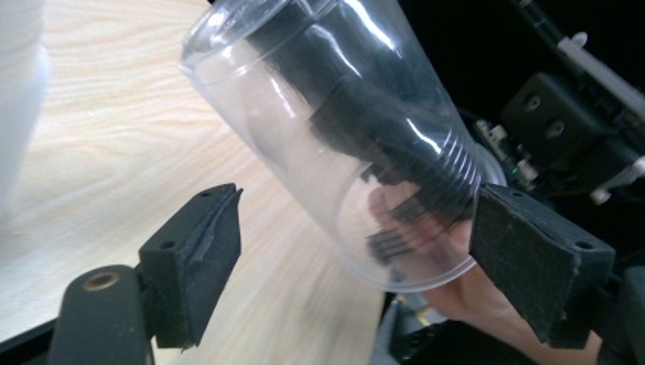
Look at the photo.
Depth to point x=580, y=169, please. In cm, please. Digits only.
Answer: 15.9
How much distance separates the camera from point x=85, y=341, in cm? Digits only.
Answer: 4.9
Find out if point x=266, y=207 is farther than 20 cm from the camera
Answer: Yep
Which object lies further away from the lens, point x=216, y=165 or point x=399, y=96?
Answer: point x=216, y=165
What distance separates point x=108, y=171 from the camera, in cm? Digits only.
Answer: 21.3
